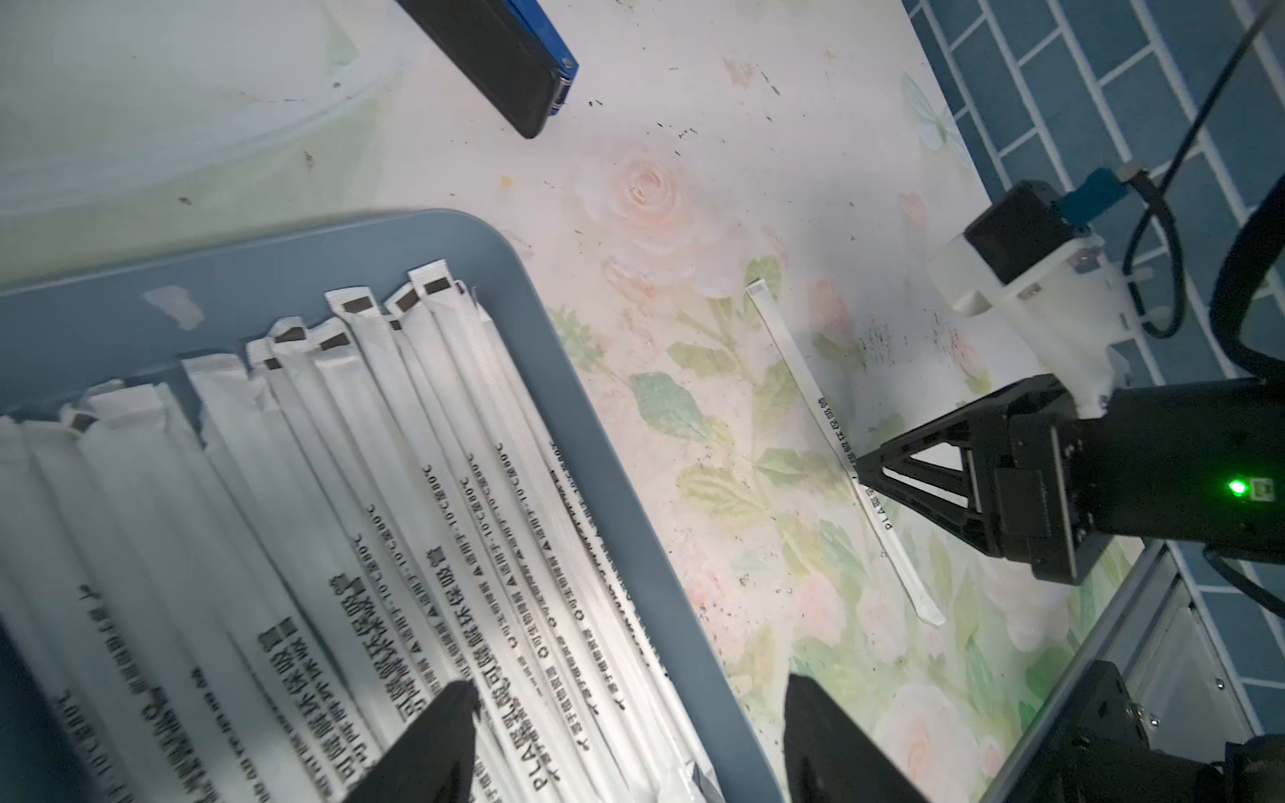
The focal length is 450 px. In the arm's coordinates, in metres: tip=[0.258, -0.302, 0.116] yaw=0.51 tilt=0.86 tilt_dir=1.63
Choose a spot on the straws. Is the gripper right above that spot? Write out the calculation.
Straws: pixel (417, 445)
Going straight down, the gripper lands at: (520, 632)
Offset right in the picture ≈ -0.044 m
Offset up in the picture ≈ 0.065 m
Picture right, in the arm's axes = (cos(yaw), sin(yaw)) = (cos(0.51), sin(0.51)) = (0.873, 0.488)
Picture up, in the arm's axes = (-sin(yaw), cos(yaw)) = (-0.488, 0.873)
Move = offset right × picture right + offset up × picture up = -0.044 × (0.873, 0.488) + 0.065 × (-0.488, 0.873) = (-0.070, 0.035) m
Goal = tip + move = (0.258, -0.302) + (-0.070, 0.035) = (0.188, -0.267) m
Distance to move = √((-0.070)² + 0.035²) = 0.078 m
Lined up (within 0.02 m)? 0.078 ≥ 0.02, so no
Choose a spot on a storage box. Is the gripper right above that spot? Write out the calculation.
Storage box: pixel (292, 256)
Going straight down, the gripper lands at: (520, 632)
Offset right in the picture ≈ -0.088 m
Offset up in the picture ≈ 0.116 m
Picture right, in the arm's axes = (cos(yaw), sin(yaw)) = (cos(0.51), sin(0.51)) = (0.873, 0.488)
Picture up, in the arm's axes = (-sin(yaw), cos(yaw)) = (-0.488, 0.873)
Move = offset right × picture right + offset up × picture up = -0.088 × (0.873, 0.488) + 0.116 × (-0.488, 0.873) = (-0.133, 0.058) m
Goal = tip + move = (0.258, -0.302) + (-0.133, 0.058) = (0.125, -0.244) m
Distance to move = √((-0.133)² + 0.058²) = 0.145 m
Lined up (within 0.02 m)? 0.145 ≥ 0.02, so no
